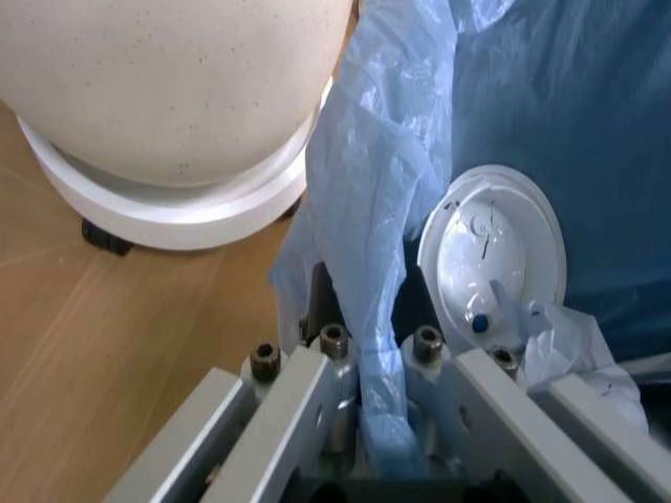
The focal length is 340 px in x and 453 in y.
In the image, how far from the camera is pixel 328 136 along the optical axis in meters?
0.11

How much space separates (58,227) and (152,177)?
0.23 metres

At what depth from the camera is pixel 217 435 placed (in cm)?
7.4

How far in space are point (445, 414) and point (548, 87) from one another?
0.16 meters

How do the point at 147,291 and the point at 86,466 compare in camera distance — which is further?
the point at 147,291

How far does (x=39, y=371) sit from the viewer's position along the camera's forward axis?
0.38m

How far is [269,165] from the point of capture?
0.40m

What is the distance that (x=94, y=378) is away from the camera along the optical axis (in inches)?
15.43

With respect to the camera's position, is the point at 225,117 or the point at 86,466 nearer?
the point at 225,117

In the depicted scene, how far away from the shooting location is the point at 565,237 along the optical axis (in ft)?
0.65

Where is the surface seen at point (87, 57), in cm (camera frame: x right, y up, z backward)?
(-16.2, 9.6, -22.3)

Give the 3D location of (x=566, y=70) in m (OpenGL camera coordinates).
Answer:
(0.119, 0.069, -0.172)

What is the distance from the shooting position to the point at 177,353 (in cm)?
42.4

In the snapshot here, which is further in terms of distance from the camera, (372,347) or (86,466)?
(86,466)

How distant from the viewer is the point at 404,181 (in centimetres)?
9.8

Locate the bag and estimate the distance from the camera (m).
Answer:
(377, 314), 0.095 m

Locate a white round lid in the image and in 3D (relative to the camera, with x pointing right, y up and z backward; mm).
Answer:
(492,258), at (93, -3, -198)

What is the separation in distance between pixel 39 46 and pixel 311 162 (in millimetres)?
224

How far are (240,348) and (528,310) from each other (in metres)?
0.35
